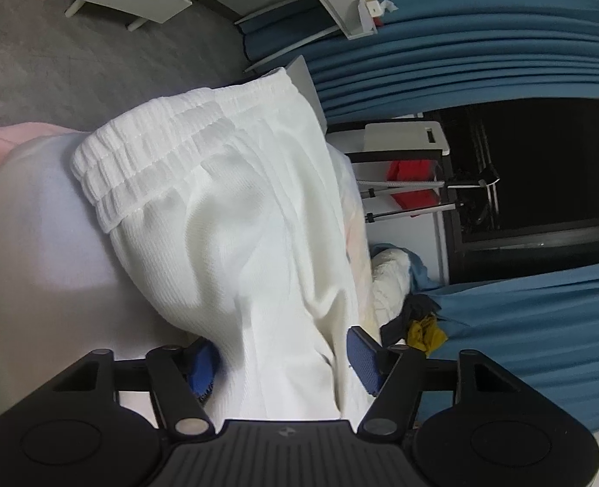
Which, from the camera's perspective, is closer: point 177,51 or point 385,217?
point 177,51

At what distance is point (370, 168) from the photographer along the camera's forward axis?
1745 millimetres

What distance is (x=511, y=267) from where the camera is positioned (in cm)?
177.3

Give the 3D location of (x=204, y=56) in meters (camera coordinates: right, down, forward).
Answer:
(-0.467, -0.948, 1.381)

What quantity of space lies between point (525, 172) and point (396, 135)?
0.99m

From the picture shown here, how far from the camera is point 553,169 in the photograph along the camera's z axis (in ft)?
5.00

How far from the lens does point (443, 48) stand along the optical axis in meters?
1.44

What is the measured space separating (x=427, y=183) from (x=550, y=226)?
1.03 meters

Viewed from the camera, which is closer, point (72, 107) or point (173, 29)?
point (72, 107)

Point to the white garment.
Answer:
[249, 223]

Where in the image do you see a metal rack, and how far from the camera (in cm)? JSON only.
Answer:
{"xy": [408, 183], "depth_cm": 146.7}

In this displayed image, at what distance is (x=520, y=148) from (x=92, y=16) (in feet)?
7.44

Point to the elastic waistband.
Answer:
[145, 171]

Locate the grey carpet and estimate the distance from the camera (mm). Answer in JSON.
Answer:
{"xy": [46, 63], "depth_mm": 623}

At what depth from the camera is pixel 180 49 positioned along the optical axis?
1.22m

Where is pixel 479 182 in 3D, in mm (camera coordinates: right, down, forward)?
(854, -297, 1345)

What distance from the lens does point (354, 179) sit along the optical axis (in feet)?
2.39

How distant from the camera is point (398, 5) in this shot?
1439 mm

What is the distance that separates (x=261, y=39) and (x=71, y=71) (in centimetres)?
132.9

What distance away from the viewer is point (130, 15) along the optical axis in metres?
0.93

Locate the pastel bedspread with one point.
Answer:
(16, 231)

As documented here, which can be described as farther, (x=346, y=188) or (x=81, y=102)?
(x=81, y=102)
